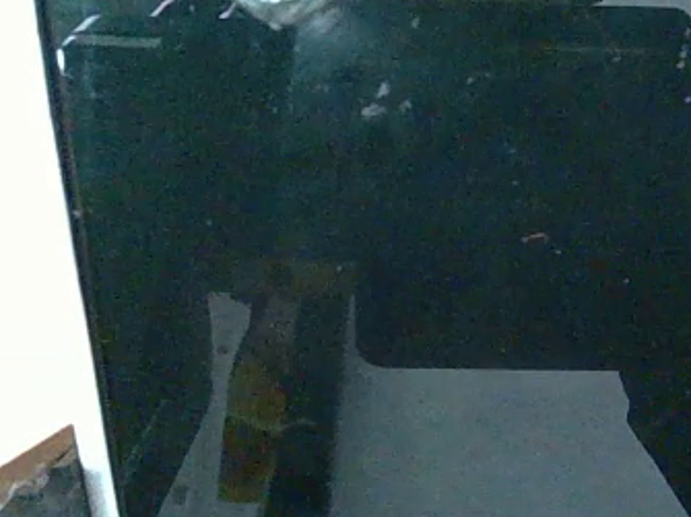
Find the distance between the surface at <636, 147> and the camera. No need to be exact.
Roughly 68 mm.
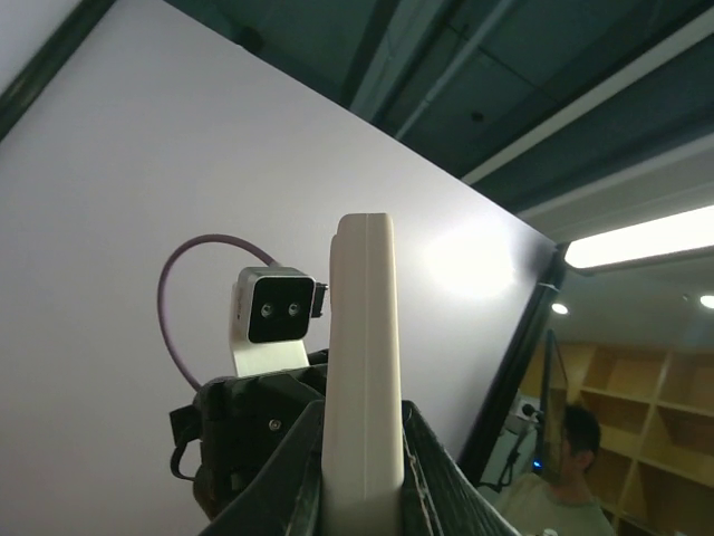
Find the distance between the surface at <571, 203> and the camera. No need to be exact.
Roughly 3041 mm.
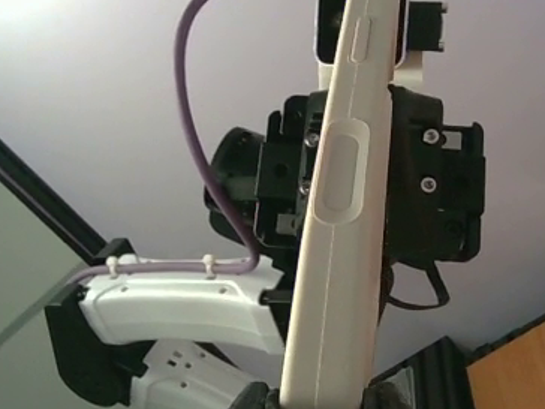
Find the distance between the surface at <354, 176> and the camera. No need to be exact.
Roughly 111 mm.
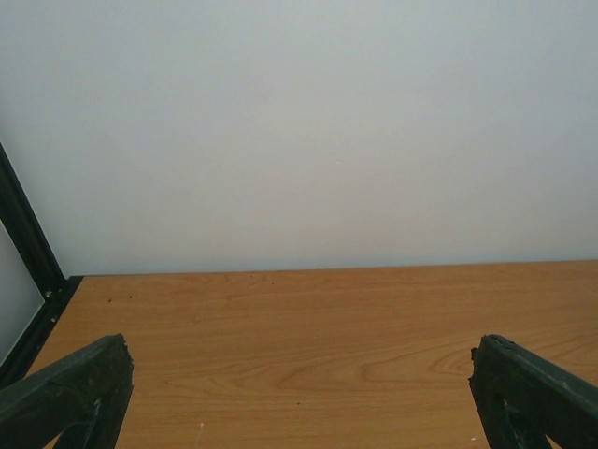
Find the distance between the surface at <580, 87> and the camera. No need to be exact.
Roughly 480 mm.
